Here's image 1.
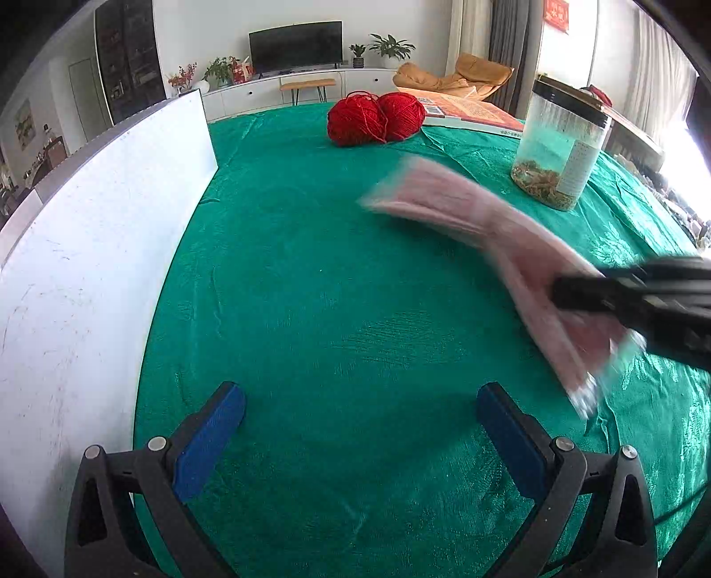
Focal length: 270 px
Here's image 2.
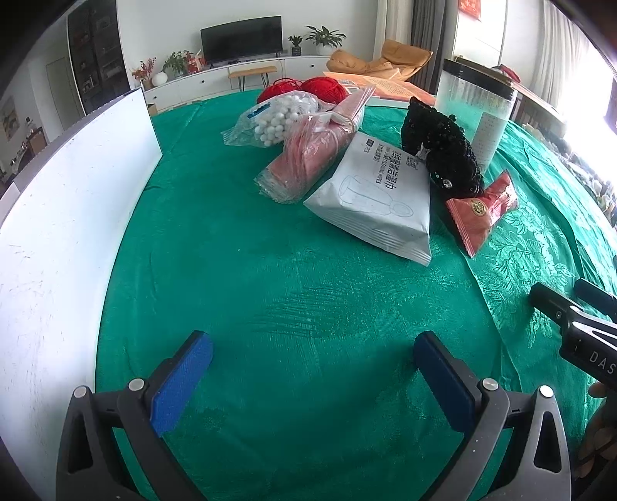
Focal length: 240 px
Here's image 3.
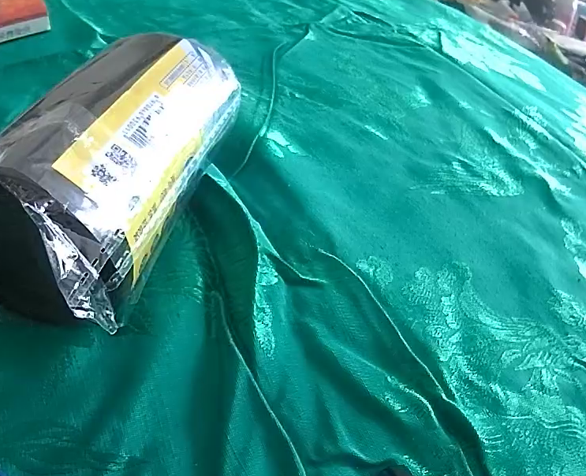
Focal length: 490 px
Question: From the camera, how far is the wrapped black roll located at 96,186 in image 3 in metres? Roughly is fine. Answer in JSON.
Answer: {"result_m": 0.11}

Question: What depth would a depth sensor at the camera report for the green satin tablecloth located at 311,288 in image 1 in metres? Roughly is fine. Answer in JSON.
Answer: {"result_m": 0.14}

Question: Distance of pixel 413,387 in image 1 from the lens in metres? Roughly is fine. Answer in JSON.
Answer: {"result_m": 0.11}

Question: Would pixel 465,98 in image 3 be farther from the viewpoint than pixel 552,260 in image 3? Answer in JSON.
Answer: {"result": true}

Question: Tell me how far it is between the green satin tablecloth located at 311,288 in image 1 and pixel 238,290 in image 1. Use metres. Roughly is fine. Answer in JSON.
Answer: {"result_m": 0.04}

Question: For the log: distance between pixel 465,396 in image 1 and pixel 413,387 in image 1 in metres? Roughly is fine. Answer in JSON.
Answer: {"result_m": 0.02}

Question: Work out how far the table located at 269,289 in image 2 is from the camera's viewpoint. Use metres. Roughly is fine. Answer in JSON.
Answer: {"result_m": 0.13}

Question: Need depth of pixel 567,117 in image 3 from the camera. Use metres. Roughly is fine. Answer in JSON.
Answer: {"result_m": 0.34}

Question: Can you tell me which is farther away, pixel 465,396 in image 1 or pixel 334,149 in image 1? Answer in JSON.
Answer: {"result": "pixel 334,149 in image 1"}

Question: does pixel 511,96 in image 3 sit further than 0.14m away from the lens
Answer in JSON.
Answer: {"result": true}

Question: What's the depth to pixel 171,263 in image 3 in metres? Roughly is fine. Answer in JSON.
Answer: {"result_m": 0.15}

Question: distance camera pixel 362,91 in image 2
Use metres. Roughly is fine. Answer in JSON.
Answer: {"result_m": 0.22}

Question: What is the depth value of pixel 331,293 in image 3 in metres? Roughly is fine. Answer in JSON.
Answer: {"result_m": 0.15}

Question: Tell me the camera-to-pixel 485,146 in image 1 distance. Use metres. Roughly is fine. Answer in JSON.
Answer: {"result_m": 0.28}

